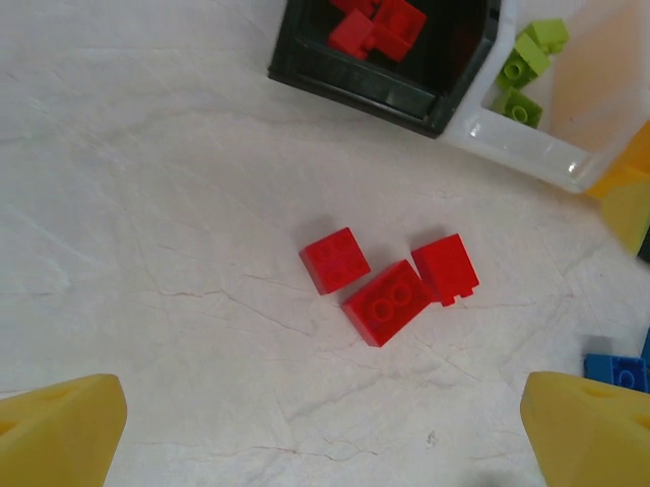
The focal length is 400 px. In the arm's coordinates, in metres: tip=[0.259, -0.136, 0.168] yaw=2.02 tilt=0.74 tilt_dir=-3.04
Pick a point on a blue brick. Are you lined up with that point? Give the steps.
Blue brick: at (626, 372)
Going straight down, the gripper lands at: (244, 362)
Gap right in the picture ≈ 0.265 m
Gap up in the picture ≈ -0.013 m
Picture right, in the arm's axes = (cos(yaw), sin(yaw)) = (cos(2.02), sin(2.02)) = (-0.434, 0.901)
Picture up, in the arm's axes = (-sin(yaw), cos(yaw)) = (-0.901, -0.434)
Move = gap right * picture right + gap up * picture up = 0.265 * (-0.434, 0.901) + (-0.013) * (-0.901, -0.434) = (-0.103, 0.244) m
New position = tip + move = (0.259, -0.136) + (-0.103, 0.244) = (0.156, 0.108) m
Distance to move = sqrt((-0.103)^2 + 0.244^2) = 0.265 m
Lined up (within 0.02 m)? 0.265 >= 0.02, so no
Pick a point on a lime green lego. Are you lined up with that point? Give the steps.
Lime green lego: at (513, 103)
Going straight down, the gripper lands at: (244, 362)
Gap right in the picture ≈ 0.191 m
Gap up in the picture ≈ 0.184 m
Picture right, in the arm's axes = (cos(yaw), sin(yaw)) = (cos(2.02), sin(2.02)) = (-0.434, 0.901)
Picture up, in the arm's axes = (-sin(yaw), cos(yaw)) = (-0.901, -0.434)
Move = gap right * picture right + gap up * picture up = 0.191 * (-0.434, 0.901) + 0.184 * (-0.901, -0.434) = (-0.249, 0.092) m
New position = tip + move = (0.259, -0.136) + (-0.249, 0.092) = (0.010, -0.044) m
Distance to move = sqrt((-0.249)^2 + 0.092^2) = 0.265 m
Lined up (within 0.02 m)? 0.265 >= 0.02, so no
